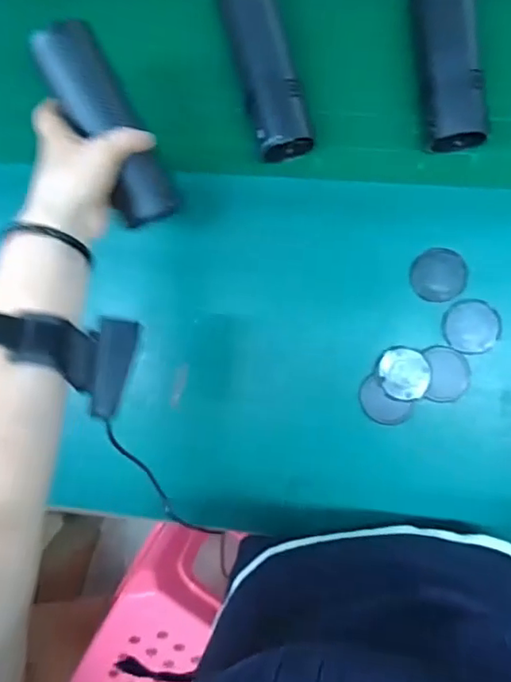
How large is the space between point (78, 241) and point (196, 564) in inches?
27.28

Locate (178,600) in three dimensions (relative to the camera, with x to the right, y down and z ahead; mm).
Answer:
(-115, 391, 856)

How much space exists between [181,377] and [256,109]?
267 millimetres

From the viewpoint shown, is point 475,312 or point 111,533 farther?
point 111,533

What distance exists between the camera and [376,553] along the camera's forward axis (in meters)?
0.425

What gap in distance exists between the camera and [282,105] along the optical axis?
51.3cm

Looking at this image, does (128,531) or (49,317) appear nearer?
(49,317)

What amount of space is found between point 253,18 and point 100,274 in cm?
27.1

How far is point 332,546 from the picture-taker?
1.490 ft

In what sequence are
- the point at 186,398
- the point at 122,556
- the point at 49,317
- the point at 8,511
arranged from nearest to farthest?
1. the point at 8,511
2. the point at 49,317
3. the point at 186,398
4. the point at 122,556

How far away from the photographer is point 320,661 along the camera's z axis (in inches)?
8.65

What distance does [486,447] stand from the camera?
53.3 cm

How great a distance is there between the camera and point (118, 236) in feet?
1.739

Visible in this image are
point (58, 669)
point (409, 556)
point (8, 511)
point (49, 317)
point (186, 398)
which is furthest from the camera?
point (58, 669)

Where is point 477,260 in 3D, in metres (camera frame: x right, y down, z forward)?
(0.209, -0.075, 0.522)

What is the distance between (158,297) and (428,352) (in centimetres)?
26.5

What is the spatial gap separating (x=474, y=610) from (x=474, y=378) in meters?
0.228

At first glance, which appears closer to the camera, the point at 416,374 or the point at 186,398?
the point at 416,374

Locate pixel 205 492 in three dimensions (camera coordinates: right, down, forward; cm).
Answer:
(-5.0, 15.3, 57.3)

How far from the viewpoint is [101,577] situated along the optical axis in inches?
51.80

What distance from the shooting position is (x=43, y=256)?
382mm

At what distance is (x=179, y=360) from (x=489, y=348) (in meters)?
0.299

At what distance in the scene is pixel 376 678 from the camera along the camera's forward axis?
21.3 cm
